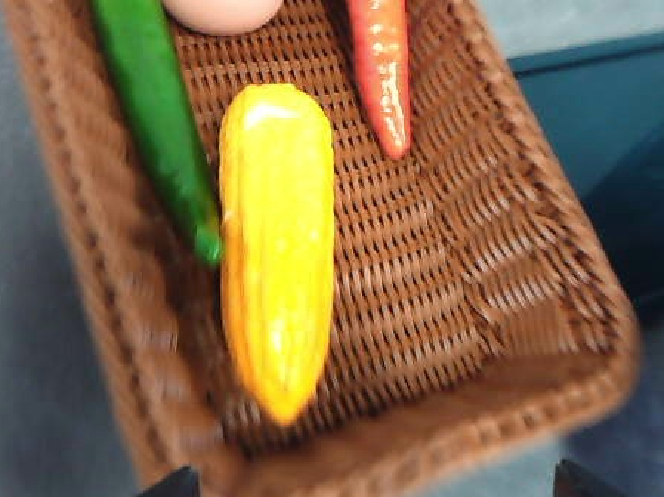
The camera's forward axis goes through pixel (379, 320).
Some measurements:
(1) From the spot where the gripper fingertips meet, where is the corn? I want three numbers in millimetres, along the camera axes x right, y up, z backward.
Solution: (-40, 58, -134)
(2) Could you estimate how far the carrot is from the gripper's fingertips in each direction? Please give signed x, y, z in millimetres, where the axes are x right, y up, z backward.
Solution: (0, 155, -194)
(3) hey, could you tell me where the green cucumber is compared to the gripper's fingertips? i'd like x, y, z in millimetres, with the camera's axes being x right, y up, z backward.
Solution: (-95, 121, -164)
